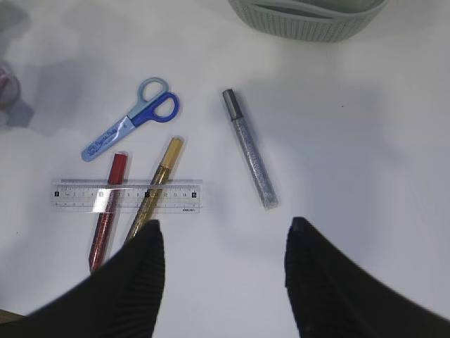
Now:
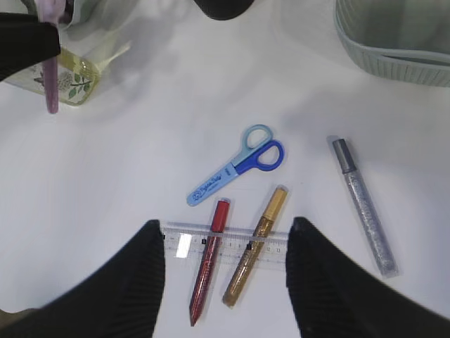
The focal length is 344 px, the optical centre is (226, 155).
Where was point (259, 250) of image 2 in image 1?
[157, 197]
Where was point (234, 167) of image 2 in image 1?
[130, 119]
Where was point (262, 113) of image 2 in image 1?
[157, 65]
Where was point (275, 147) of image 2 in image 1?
[170, 99]
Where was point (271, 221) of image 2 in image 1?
[168, 169]
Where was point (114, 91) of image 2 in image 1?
out of view
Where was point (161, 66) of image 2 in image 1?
[45, 15]
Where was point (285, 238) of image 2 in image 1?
[182, 183]
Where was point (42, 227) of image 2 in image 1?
out of view
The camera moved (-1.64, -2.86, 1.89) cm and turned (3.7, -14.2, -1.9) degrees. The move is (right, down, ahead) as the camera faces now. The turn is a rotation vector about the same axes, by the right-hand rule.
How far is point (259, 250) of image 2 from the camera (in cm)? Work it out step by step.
Same point in image 1: (157, 197)
Lens distortion: small
With the camera's turn undone = (157, 197) rotated by (-3.7, 14.2, 1.9) degrees = (241, 218)
Shift in y = 218 - 250 = -32 px
Pixels from centre = 218 - 155 = 63 px
Depth = (focal length * move down - pixels from centre * move ahead) / shift = (344 * (-2.86) - 63 * 1.89) / (-32) = (-983.84 - 119.07) / (-32) = -1102.91 / (-32) = 34.5 cm
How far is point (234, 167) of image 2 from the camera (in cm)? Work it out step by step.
Same point in image 1: (130, 119)
Lens distortion: small
With the camera's turn undone = (130, 119) rotated by (-3.7, 14.2, 1.9) degrees = (219, 141)
Shift in y = 141 - 167 = -26 px
Pixels from centre = 141 - 155 = -14 px
Depth = (focal length * move down - pixels from centre * move ahead) / shift = (344 * (-2.86) - (-14) * 1.89) / (-26) = (-983.84 - (-26.46)) / (-26) = -957.38 / (-26) = 36.8 cm
